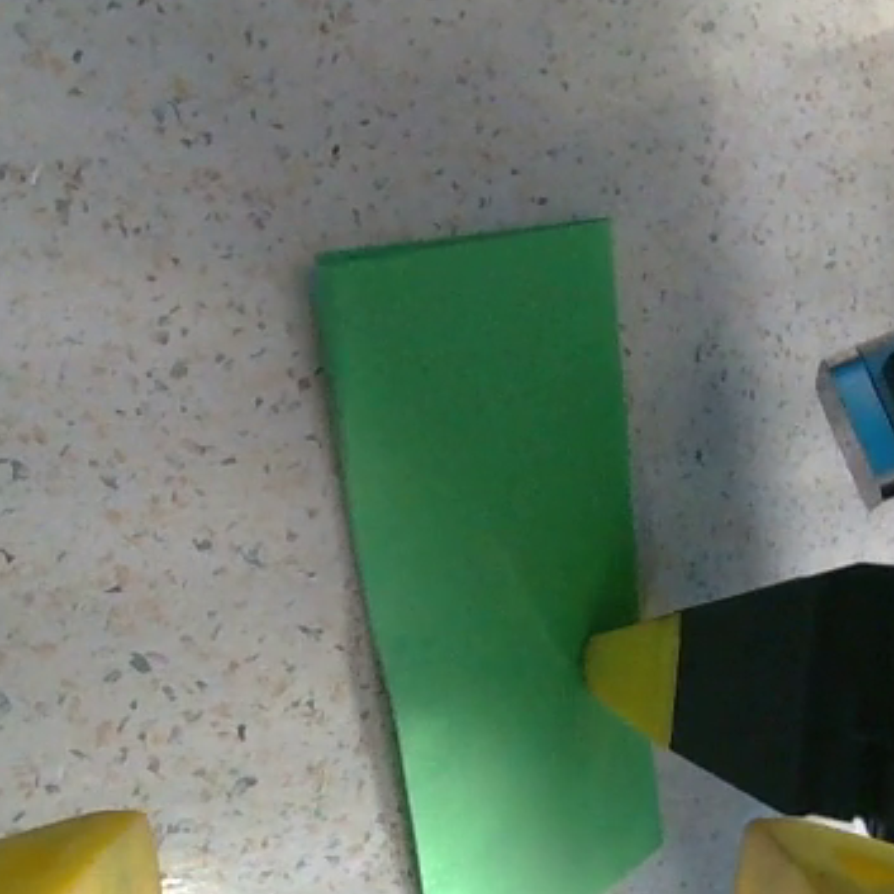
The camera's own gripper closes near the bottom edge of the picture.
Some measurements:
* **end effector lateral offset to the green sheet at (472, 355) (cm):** 0.6 right
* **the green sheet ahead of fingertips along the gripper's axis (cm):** 16.6
